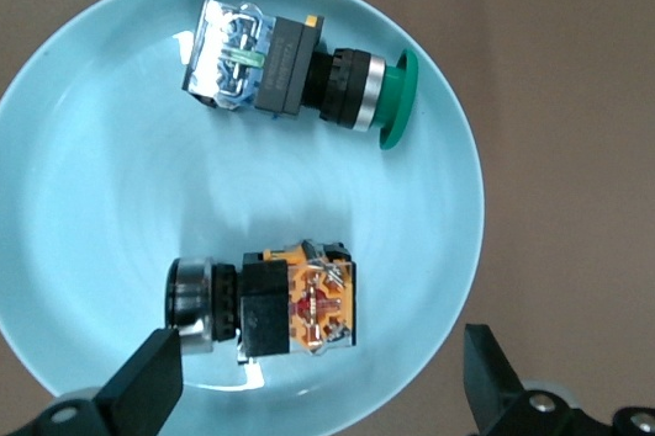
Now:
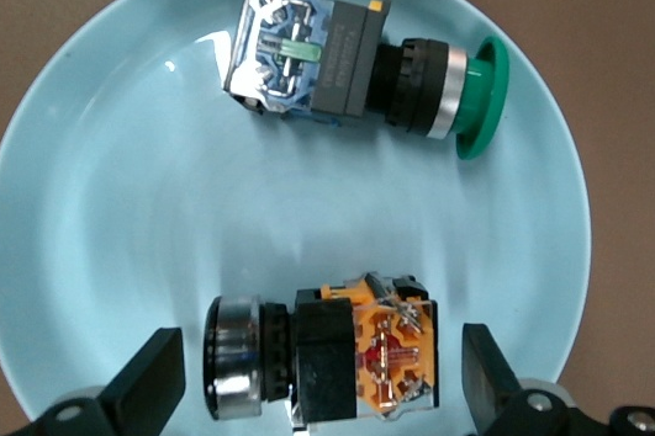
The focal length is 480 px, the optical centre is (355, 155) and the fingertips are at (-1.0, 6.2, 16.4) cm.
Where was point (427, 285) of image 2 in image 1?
[352, 250]
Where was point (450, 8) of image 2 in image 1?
[375, 22]
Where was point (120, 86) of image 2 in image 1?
[91, 79]
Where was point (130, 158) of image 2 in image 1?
[100, 141]
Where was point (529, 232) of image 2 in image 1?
[438, 208]
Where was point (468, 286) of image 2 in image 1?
[387, 251]
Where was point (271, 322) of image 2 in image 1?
[221, 279]
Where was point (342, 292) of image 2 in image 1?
[280, 255]
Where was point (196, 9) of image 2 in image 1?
[158, 14]
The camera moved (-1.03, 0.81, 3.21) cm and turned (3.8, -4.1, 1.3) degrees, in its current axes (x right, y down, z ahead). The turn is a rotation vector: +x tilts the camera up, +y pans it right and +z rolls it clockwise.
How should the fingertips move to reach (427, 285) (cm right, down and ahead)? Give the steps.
Same point in image 1: (352, 250)
Lens distortion: small
With the camera's turn undone = (352, 250) rotated by (-3.8, 4.1, -1.3) degrees = (389, 283)
Disparity in x = 389 − 427 = -38 px
Pixels from centre = 389 − 355 = 34 px
Depth = (focal length × move right − pixels from centre × move ahead) / disparity = (480 × (-1.03) − 34 × 3.21) / (-38) = (-494.4 − 109.14) / (-38) = -603.54 / (-38) = 15.9 cm
Right of the camera = (x − centre x) × depth / focal length = (427 − 355) × 15.9 / 480 = 2.4 cm
Down from the camera = (y − centre y) × depth / focal length = (285 − 155) × 15.9 / 480 = 4.3 cm
From the fingertips = (right, down, depth) − fingertips = (2.4, 4.3, 15.9) − (-1.0, 6.2, 16.4) = (3.4, -1.9, -0.5) cm
Between the fingers? no
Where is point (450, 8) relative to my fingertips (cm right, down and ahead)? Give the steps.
Same point in image 1: (375, 22)
Lens distortion: small
With the camera's turn undone = (375, 22) rotated by (-3.8, 4.1, -1.3) degrees = (406, 54)
Disparity in y = 54 − 8 = 46 px
Pixels from centre = 54 − 155 = -101 px
Depth = (focal length × move down − pixels from centre × move ahead) / disparity = (480 × 0.81 − (-101) × 3.21) / 46 = (388.8 − (-324.21)) / 46 = 713.01 / 46 = 15.5 cm
Right of the camera = (x − centre x) × depth / focal length = (450 − 355) × 15.5 / 480 = 3.1 cm
Down from the camera = (y − centre y) × depth / focal length = (8 − 155) × 15.5 / 480 = -4.7 cm
From the fingertips = (right, down, depth) − fingertips = (3.1, -4.7, 15.5) − (-1.0, 6.2, 16.4) = (4.1, -10.9, -0.9) cm
Between the fingers? no
